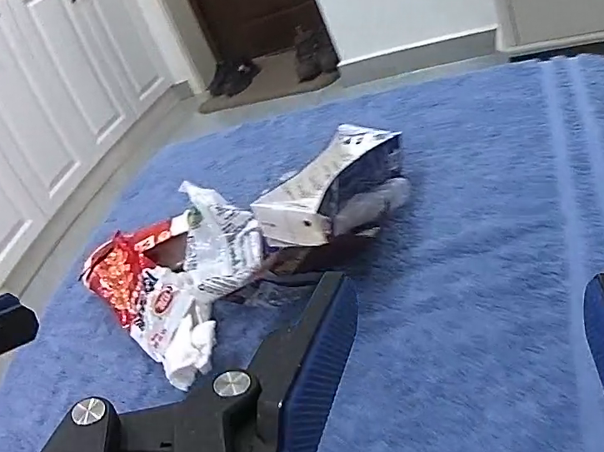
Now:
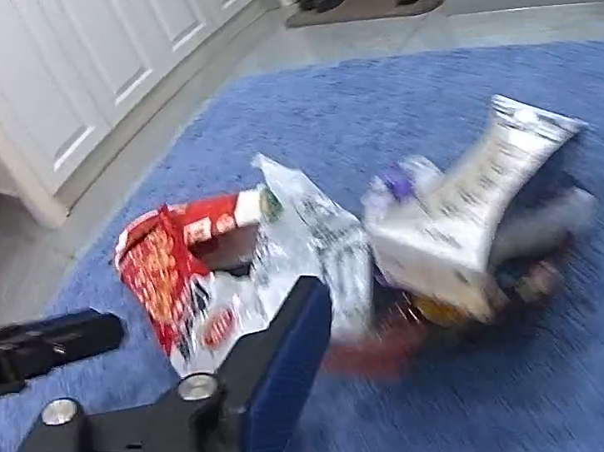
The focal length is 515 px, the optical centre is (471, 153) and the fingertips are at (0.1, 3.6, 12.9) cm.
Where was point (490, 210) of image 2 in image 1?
[328, 185]
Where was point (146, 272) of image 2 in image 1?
[108, 279]
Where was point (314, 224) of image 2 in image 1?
[224, 223]
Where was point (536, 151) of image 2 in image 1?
[363, 152]
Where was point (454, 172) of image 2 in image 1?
[307, 171]
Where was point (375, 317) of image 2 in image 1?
[266, 272]
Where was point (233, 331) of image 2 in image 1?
[175, 301]
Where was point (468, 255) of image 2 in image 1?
[311, 210]
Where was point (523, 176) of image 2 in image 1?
[349, 166]
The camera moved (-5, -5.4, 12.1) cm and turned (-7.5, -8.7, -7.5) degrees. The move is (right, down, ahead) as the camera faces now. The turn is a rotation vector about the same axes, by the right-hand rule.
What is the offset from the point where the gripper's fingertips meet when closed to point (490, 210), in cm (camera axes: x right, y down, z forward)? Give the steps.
Same point in image 1: (328, 185)
Lens distortion: small
With the camera's turn undone = (328, 185) rotated by (7.5, 8.7, 7.5) degrees = (411, 104)
Disparity in y = 104 - 210 = -106 px
Pixels from centre = 104 - 153 = -49 px
Depth = (focal length * move down - pixels from centre * move ahead) / disparity = (515 * (-5.4) - (-49) * 12.1) / (-106) = (-2781 - (-592.9)) / (-106) = -2188.1 / (-106) = 20.6 cm
Right of the camera = (x - centre x) * depth / focal length = (490 - 471) * 20.6 / 515 = 0.8 cm
Down from the camera = (y - centre y) * depth / focal length = (210 - 153) * 20.6 / 515 = 2.3 cm
From the fingertips = (right, down, depth) - fingertips = (0.8, 2.3, 20.6) - (0.1, 3.6, 12.9) = (0.7, -1.3, 7.7) cm
Is that point where the fingertips would close? no
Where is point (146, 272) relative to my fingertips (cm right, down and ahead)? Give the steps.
Same point in image 1: (108, 279)
Lens distortion: noticeable, but triangulation still works here
With the camera's turn undone = (108, 279) rotated by (7.5, 8.7, 7.5) degrees = (212, 163)
Disparity in y = 163 - 272 = -109 px
Pixels from centre = 163 - 153 = 10 px
Depth = (focal length * move down - pixels from centre * move ahead) / disparity = (515 * (-5.4) - 10 * 12.1) / (-109) = (-2781 - 121) / (-109) = -2902 / (-109) = 26.6 cm
Right of the camera ~ -20.1 cm
Down from the camera ~ 7.4 cm
From the fingertips = (right, down, depth) - fingertips = (-20.1, 7.4, 26.6) - (0.1, 3.6, 12.9) = (-20.2, 3.8, 13.7) cm
Is that point where the fingertips would close? no
